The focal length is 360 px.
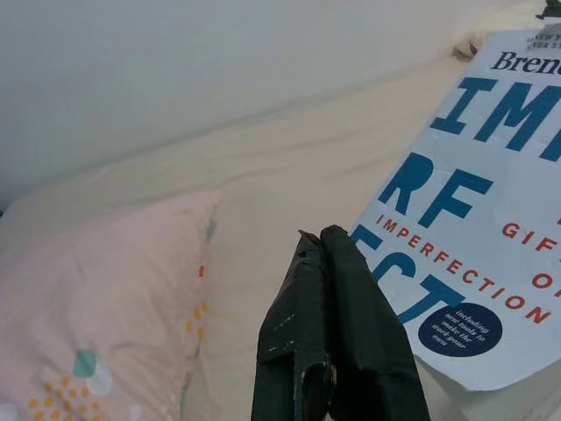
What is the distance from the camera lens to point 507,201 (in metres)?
0.165

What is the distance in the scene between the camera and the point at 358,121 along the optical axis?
0.813 metres

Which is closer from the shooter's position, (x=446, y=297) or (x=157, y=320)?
(x=446, y=297)

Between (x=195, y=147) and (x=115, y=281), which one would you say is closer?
(x=115, y=281)

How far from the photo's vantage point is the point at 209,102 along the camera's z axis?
850mm

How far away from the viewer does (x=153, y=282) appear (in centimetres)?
42.2

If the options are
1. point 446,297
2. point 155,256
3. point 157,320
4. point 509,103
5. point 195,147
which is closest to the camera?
point 446,297

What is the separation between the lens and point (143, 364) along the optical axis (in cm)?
35.6

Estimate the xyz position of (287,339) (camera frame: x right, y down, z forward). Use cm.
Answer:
(0.1, 2.4, 6.5)

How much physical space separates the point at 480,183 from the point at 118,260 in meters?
0.392

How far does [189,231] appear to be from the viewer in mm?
503

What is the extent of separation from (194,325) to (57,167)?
61.6cm

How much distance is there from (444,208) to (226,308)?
38.3 cm

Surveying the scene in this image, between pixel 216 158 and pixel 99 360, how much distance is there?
1.732ft

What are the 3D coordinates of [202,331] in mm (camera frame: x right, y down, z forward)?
(-108, 165, 483)

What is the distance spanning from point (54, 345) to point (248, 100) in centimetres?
67.8

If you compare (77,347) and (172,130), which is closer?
(77,347)

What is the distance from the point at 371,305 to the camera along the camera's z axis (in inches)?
2.74

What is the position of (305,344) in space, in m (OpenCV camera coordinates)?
(0.004, 0.024, 0.062)

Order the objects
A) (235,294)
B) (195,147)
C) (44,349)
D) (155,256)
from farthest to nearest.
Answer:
(195,147), (235,294), (155,256), (44,349)

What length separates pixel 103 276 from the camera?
406mm

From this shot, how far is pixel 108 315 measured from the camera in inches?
14.64

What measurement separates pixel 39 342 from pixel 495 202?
40.2cm
